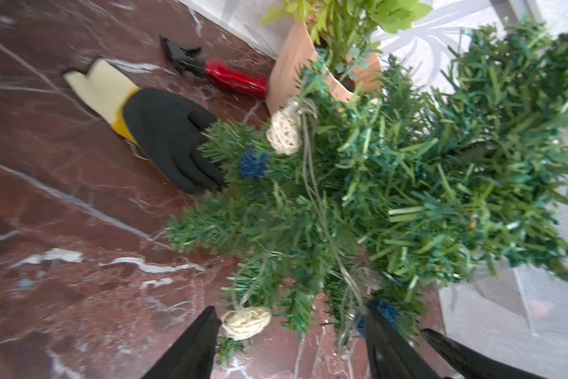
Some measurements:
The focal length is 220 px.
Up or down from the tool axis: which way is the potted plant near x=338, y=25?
up
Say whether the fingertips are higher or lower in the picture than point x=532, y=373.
higher
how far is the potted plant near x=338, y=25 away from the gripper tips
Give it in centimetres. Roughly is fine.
40
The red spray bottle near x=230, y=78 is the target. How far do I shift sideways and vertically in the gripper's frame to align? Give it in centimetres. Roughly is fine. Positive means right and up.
-11, 8
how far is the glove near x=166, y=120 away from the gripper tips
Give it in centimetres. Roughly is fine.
34
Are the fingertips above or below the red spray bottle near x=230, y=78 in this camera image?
below
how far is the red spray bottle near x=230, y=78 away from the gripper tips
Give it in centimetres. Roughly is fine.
42
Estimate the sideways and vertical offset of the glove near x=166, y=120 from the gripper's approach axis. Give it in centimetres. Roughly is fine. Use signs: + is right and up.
-19, 3
